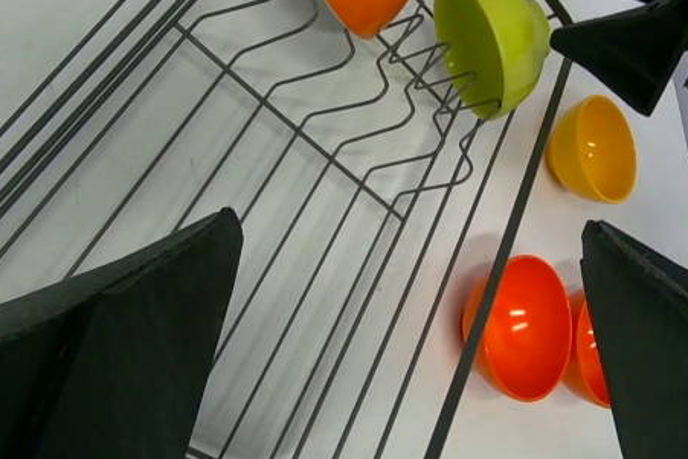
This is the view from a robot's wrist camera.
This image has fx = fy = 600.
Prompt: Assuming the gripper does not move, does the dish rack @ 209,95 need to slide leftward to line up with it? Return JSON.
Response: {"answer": false}

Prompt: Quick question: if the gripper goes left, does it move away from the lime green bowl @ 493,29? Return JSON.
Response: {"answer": true}

